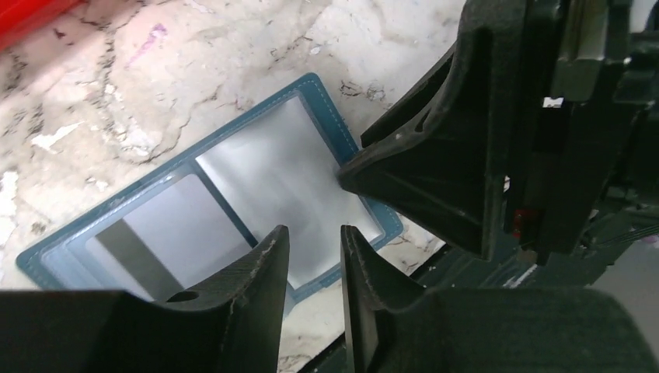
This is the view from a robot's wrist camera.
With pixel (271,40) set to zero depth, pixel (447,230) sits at -3.2 cm.
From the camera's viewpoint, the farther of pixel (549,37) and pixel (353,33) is pixel (353,33).
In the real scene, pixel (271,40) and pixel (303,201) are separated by 8.7 cm, point to point.
